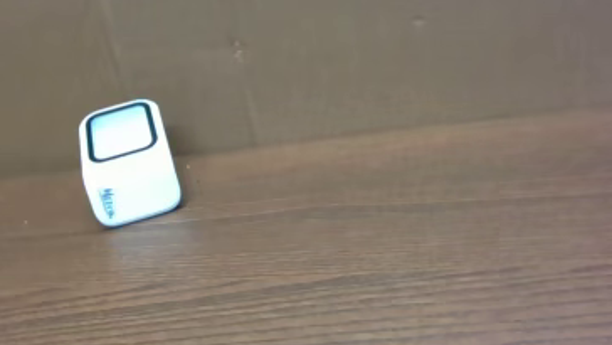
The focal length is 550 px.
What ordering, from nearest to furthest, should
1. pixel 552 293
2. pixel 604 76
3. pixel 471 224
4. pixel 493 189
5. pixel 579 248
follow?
pixel 552 293, pixel 579 248, pixel 471 224, pixel 493 189, pixel 604 76

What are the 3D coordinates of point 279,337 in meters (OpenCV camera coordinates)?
(-0.018, 0.110, 0.364)

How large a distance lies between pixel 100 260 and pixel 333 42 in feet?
1.079

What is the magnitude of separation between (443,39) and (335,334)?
34.9 cm

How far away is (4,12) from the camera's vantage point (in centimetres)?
61.5

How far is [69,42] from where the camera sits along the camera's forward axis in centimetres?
62.5

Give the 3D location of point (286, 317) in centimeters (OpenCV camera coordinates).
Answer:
(-1.5, 10.0, 38.0)

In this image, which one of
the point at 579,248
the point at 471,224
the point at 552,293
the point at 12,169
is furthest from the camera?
the point at 12,169

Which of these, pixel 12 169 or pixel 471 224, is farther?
pixel 12 169

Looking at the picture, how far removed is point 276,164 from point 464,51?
226 mm

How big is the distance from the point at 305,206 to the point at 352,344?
0.182 metres

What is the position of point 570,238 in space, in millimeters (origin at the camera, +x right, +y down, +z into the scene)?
(185, 47, 416)

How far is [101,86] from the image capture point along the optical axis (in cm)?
64.8

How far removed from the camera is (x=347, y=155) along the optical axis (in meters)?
0.595

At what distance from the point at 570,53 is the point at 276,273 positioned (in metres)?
0.374

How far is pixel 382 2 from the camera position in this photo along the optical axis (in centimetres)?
57.1

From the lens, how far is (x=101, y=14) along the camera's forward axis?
60.5 centimetres

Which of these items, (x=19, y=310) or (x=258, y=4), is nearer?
(x=19, y=310)

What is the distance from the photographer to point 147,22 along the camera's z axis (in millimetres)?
604

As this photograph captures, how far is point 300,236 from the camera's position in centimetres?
46.9

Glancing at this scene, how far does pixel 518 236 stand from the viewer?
42.5cm

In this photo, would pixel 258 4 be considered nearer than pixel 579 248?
No

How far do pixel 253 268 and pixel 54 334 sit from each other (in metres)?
0.162
